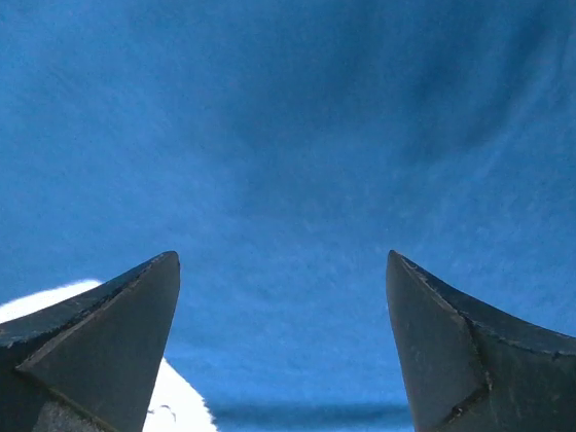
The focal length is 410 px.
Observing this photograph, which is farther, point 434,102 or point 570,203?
point 570,203

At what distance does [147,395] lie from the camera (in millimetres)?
121

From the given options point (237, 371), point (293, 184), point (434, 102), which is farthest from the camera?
point (237, 371)

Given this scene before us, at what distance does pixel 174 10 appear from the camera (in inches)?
5.88

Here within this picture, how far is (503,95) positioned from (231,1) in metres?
0.115

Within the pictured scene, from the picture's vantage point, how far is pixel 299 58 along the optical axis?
158 mm

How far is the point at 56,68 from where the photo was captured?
161 millimetres

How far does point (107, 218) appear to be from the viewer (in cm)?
19.7

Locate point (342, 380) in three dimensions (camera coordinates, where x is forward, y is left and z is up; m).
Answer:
(0.259, -0.035, -0.105)

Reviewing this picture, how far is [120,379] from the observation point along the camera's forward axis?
103mm

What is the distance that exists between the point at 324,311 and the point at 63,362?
0.165 meters

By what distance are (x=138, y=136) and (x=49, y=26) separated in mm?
51

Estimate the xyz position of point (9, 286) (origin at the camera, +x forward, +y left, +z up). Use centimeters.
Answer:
(22.0, 15.1, -3.8)

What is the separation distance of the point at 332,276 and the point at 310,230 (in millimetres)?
31

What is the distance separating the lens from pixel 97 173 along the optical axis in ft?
0.608

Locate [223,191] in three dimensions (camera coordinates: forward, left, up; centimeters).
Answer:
(18.9, 3.0, 1.1)

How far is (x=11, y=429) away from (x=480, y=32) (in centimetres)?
18.0

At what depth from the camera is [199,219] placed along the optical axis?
0.197 meters

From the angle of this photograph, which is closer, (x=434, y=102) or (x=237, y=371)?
(x=434, y=102)

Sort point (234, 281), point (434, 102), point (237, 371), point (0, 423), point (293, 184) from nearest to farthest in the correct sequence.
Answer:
point (0, 423) → point (434, 102) → point (293, 184) → point (234, 281) → point (237, 371)

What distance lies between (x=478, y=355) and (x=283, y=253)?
0.139 metres

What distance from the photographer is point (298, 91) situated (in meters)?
0.165
